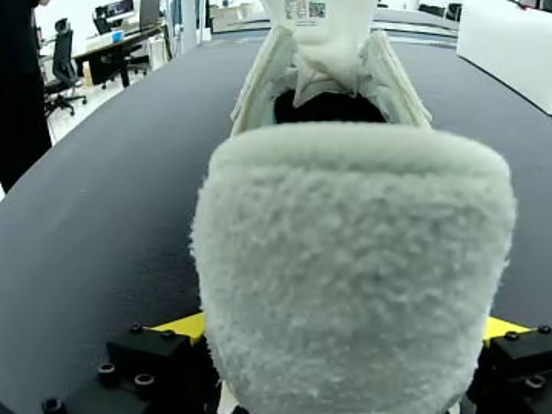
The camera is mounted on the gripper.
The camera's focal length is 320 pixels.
Taking point (545, 141) as the reference, how far behind it is point (197, 72) in depth? No need to be exact. Tell me briefly.
Answer: The front-to-back separation from point (545, 141) back to point (197, 72) is 28 cm.
Taking point (328, 250) as the reference, how far behind it is point (220, 74) in depth? No need to be exact. Tell me briefly.
Answer: The front-to-back separation from point (328, 250) back to point (220, 74) is 46 cm.
Taking point (436, 298) as the reference, how far behind it is point (542, 85) in depth? No need to be exact. Tell me briefly.
Answer: The front-to-back separation from point (436, 298) back to point (542, 85) is 27 cm.
Less than 40 cm from the camera: is that where point (172, 180) is?
Answer: yes
how far is it point (197, 72) to point (436, 298)
No need to be exact. Tell me briefly.
Answer: Going straight from point (197, 72) to point (436, 298) covers 58 cm.
how far apart point (545, 141) and point (172, 180)
No need to be exact. Tell me briefly.
Answer: As the crow flies, point (545, 141) to point (172, 180) is 38 cm.
Distance from point (220, 74) to point (542, 85)? No need to be exact. Tell me briefly.
Answer: Taking depth into account, point (542, 85) and point (220, 74) are 51 cm apart.
